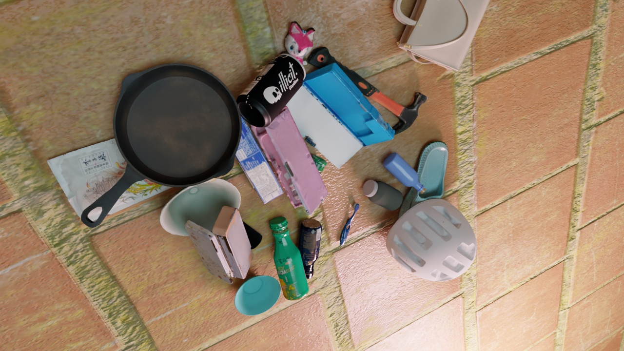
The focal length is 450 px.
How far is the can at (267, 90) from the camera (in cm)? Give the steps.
Endpoints: (298, 60), (244, 120)
Real size ≈ 16.0 cm
Apparent size = √((298 - 244)² + (120 - 60)²) = 81 px
Depth = focal length · real size / apparent size = 450 · 16.0 / 81 = 88.9 cm
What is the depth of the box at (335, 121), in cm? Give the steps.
Endpoints: (307, 73), (370, 145)
Real size ≈ 21.8 cm
Apparent size = √((370 - 307)² + (145 - 73)²) = 96 px
Depth = focal length · real size / apparent size = 450 · 21.8 / 96 = 102.2 cm
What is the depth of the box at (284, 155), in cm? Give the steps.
Endpoints: (272, 121), (317, 207)
Real size ≈ 21.1 cm
Apparent size = √((317 - 272)² + (207 - 121)²) = 97 px
Depth = focal length · real size / apparent size = 450 · 21.1 / 97 = 97.9 cm
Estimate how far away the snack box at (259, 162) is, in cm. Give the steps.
Endpoints: (241, 119), (281, 194)
Real size ≈ 18.4 cm
Apparent size = √((281 - 241)² + (194 - 119)²) = 85 px
Depth = focal length · real size / apparent size = 450 · 18.4 / 85 = 97.4 cm
